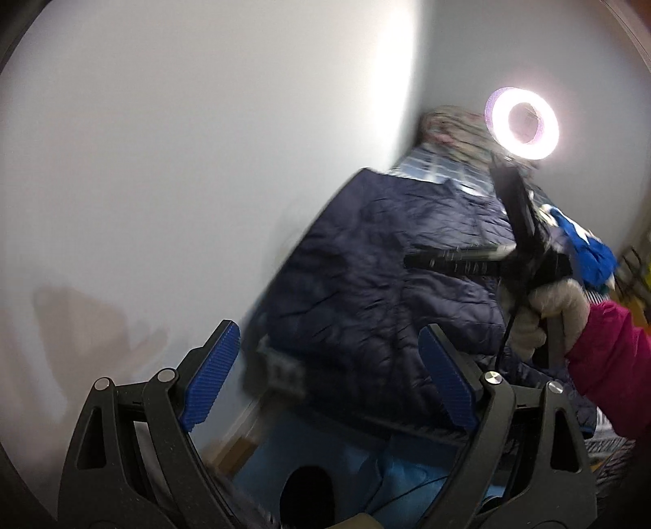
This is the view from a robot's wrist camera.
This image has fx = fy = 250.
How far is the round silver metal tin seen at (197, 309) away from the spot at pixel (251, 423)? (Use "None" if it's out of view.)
None
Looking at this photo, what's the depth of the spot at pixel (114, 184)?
119 mm
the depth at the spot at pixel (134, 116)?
109 mm
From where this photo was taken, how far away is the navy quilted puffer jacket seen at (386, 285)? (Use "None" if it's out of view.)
389 mm
